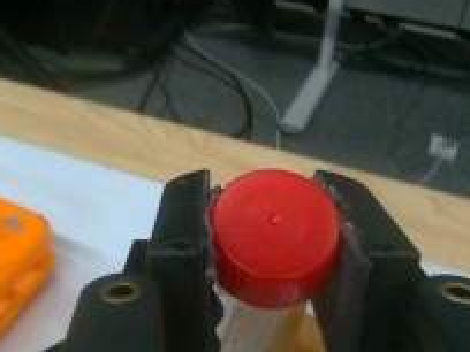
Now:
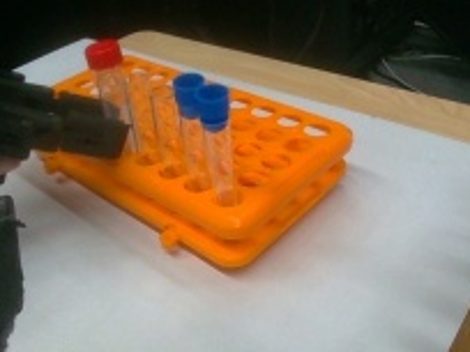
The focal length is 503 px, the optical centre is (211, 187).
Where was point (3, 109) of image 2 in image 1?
out of view
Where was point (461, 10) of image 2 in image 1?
out of view
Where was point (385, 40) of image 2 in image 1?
[186, 11]
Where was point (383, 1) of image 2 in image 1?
out of view
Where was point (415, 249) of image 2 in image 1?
out of view
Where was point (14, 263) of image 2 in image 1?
on the gripper
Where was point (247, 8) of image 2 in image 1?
out of view
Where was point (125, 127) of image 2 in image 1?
out of view
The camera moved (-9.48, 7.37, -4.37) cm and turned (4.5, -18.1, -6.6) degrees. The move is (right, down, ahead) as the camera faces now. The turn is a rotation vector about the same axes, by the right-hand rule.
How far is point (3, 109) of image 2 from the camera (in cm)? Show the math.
Match in image 1: out of view, so can't triangulate
Depth ≈ 25.7 cm
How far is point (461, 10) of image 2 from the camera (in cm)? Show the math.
Match in image 1: out of view, so can't triangulate
Depth ≈ 162.4 cm
